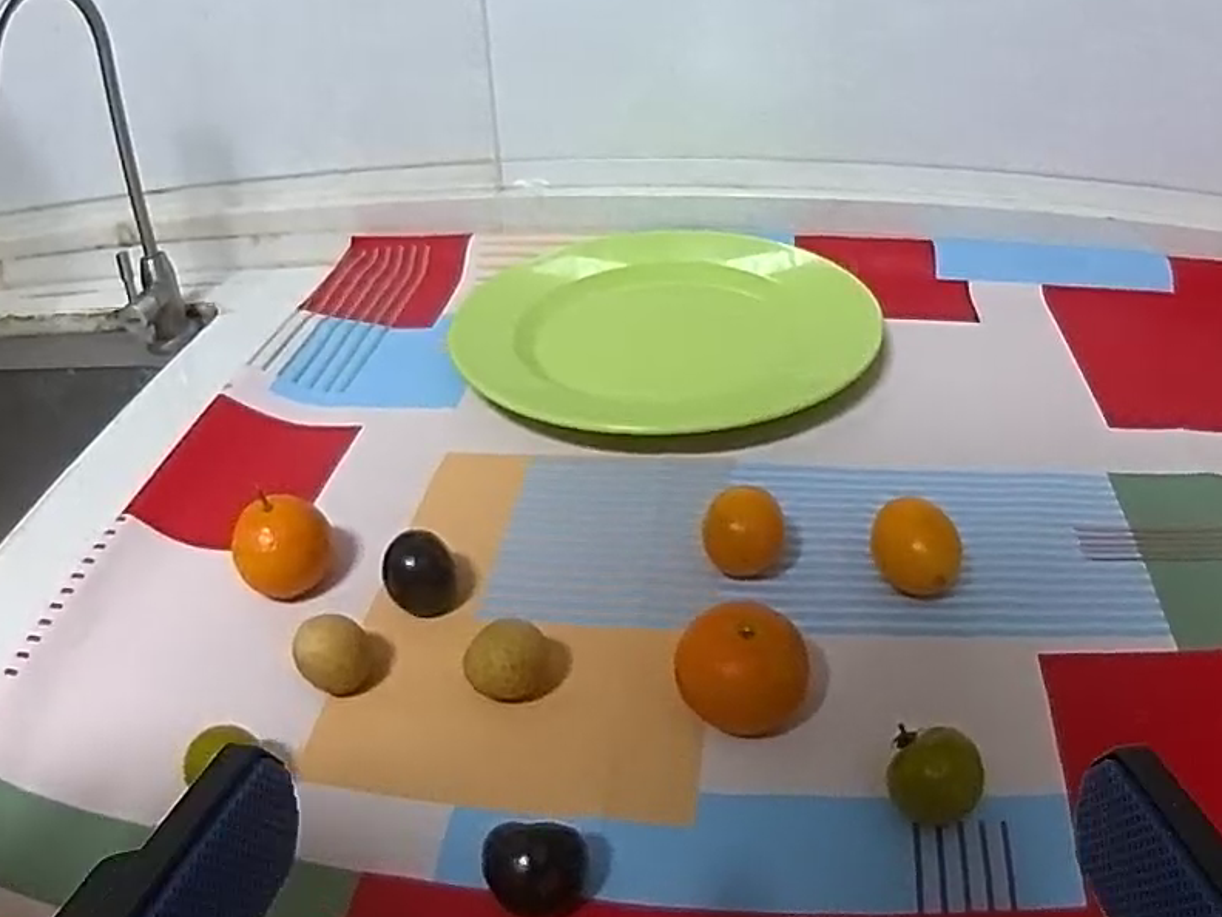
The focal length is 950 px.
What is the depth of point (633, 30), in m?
0.520
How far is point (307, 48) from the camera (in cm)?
53.9
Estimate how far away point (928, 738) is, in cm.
25.3
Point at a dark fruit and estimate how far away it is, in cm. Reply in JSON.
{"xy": [529, 859], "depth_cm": 23.0}
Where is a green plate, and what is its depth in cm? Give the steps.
Location: (624, 335)
Opposite edges: (449, 333), (883, 333)
Apparent size = 883 - 449 = 434 px
Real size: about 21.8 cm
Distance = focal length * real size / apparent size = 950 * 21.8 / 434 = 47.7 cm
